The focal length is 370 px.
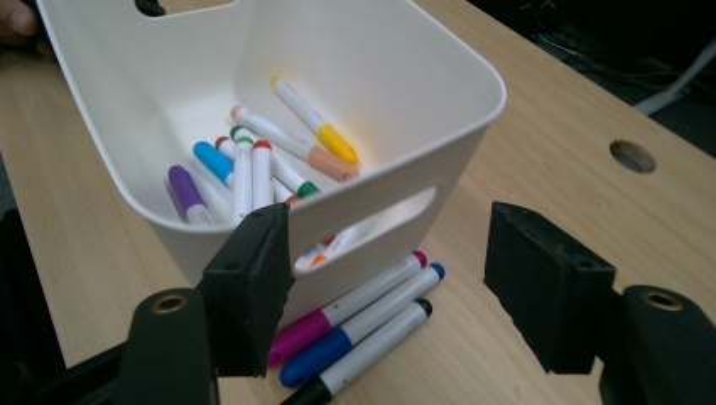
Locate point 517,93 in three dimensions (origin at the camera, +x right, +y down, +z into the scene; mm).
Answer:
(189, -129, 432)

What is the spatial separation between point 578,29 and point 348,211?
227.9 cm

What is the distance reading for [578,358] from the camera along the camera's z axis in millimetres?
72

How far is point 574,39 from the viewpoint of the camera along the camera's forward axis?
183.0cm

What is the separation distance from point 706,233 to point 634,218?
0.222 feet

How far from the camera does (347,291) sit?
24.7cm

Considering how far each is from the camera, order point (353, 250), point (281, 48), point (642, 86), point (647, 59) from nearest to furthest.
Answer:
point (353, 250) < point (281, 48) < point (642, 86) < point (647, 59)

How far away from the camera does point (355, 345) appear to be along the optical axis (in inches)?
9.23

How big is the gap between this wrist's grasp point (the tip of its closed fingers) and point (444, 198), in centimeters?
11.4

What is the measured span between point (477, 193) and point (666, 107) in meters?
1.83

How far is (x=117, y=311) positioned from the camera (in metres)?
0.24

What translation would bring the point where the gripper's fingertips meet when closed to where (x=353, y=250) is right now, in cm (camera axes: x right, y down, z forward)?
(-1.1, 1.8, 7.8)

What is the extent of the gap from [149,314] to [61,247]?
0.26 m

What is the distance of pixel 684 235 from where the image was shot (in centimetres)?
33.4

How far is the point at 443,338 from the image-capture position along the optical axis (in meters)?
0.25

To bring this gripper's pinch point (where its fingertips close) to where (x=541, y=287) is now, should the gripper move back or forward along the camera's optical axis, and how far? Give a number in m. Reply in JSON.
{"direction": "back", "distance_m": 0.037}

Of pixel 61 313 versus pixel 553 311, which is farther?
pixel 61 313

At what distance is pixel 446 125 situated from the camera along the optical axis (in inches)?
9.24

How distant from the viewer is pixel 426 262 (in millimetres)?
274

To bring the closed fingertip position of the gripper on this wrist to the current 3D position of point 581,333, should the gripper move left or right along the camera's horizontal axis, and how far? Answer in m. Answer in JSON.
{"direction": "right", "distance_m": 0.034}

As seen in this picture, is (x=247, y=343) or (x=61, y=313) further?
(x=61, y=313)

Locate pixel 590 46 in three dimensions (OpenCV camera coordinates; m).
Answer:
(1.155, -0.774, 1.806)

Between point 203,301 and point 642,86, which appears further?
point 642,86

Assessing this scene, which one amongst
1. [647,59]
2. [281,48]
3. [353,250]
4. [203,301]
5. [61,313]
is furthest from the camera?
[647,59]

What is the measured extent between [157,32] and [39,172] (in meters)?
0.15

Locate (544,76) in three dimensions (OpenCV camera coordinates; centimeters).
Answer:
(23.6, -15.8, 46.0)

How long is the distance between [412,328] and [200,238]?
16.9 cm
